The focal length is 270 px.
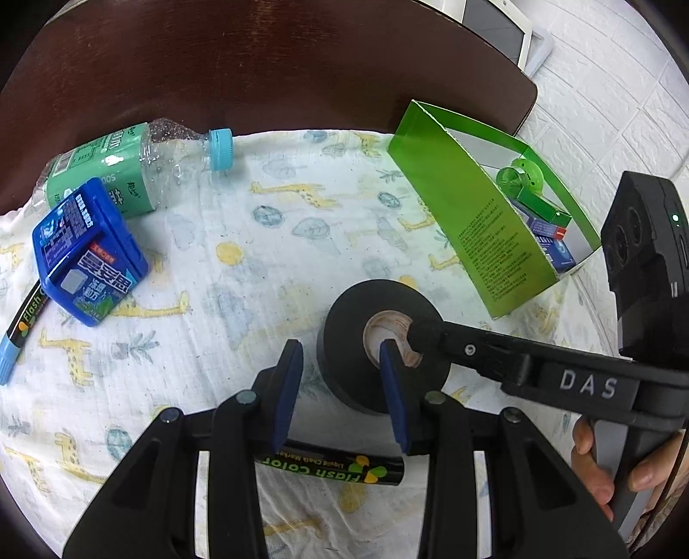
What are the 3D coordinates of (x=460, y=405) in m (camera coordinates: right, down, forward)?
(0.035, 0.038, 0.069)

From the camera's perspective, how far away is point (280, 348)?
128 millimetres

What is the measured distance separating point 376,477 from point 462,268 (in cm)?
16.5

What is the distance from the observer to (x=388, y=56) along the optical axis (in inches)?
6.23

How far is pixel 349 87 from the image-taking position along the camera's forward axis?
0.579 ft

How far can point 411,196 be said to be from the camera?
226mm

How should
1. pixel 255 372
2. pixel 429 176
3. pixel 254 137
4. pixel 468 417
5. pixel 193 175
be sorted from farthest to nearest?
1. pixel 429 176
2. pixel 254 137
3. pixel 193 175
4. pixel 255 372
5. pixel 468 417

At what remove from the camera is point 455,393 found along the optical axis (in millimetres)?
142

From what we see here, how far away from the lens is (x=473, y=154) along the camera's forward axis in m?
0.297

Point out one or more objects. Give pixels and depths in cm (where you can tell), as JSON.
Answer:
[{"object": "giraffe-print cloth", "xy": [241, 258], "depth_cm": 14.6}, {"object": "green box", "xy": [465, 219], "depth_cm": 18.8}, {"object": "blue tin", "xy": [86, 254]}]

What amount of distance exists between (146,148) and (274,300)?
11.9 centimetres

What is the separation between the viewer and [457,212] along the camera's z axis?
195 mm

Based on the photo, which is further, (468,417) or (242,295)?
(242,295)

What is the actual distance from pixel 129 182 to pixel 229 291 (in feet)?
0.301

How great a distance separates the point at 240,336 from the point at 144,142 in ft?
0.414

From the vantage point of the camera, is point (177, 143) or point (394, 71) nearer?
point (177, 143)

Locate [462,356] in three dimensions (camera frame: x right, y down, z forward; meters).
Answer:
(0.048, 0.031, 0.098)

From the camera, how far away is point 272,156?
0.642ft
